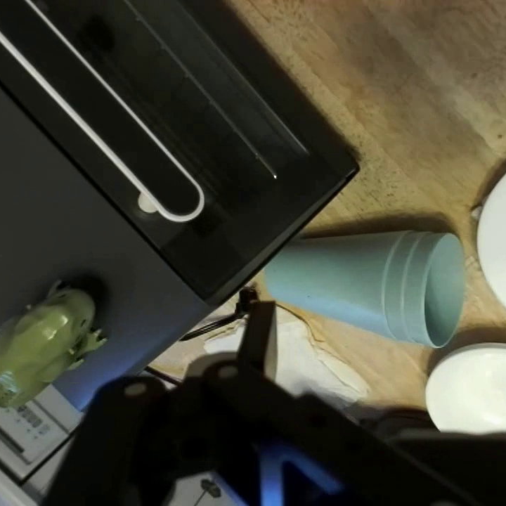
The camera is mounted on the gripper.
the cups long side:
173 millimetres
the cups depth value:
400 millimetres
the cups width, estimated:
76 millimetres
